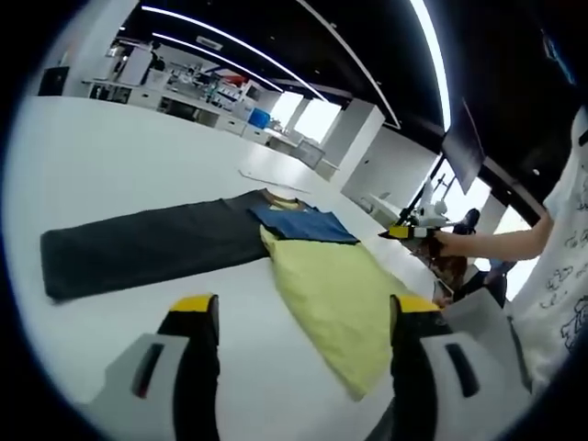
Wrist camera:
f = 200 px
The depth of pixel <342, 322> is 22.9 cm.
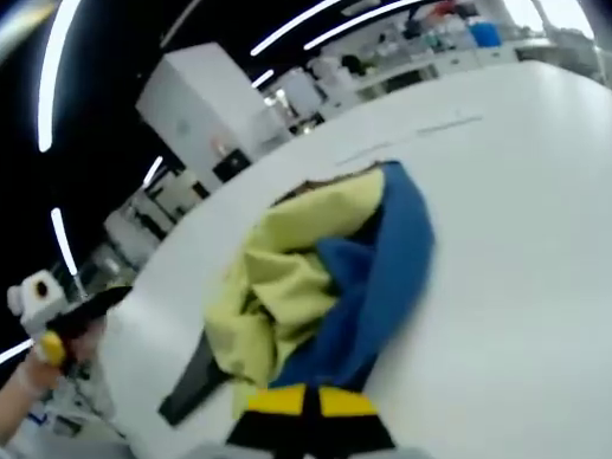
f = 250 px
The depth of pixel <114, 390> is 32.9 cm.
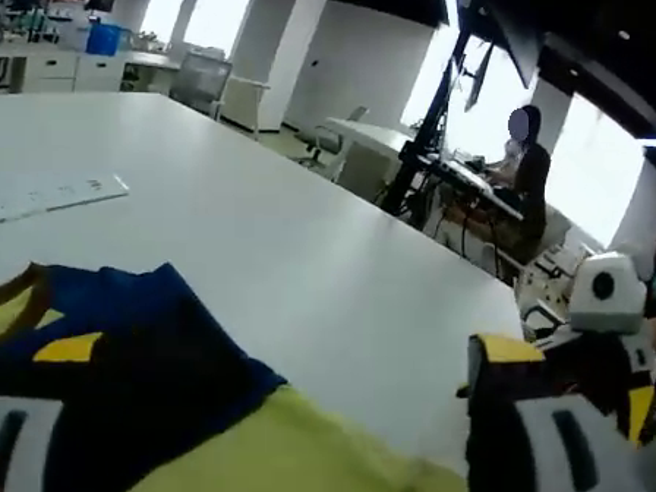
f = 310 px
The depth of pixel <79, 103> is 51.4 cm.
